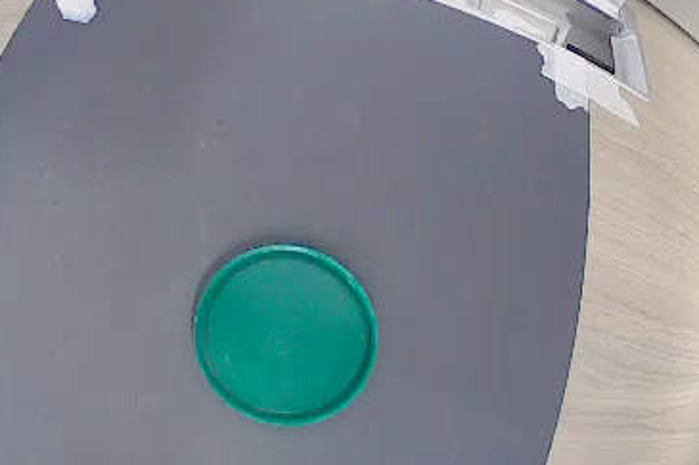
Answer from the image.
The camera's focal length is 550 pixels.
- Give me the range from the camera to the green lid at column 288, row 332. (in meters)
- 0.255 m
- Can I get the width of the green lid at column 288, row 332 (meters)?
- 0.086 m
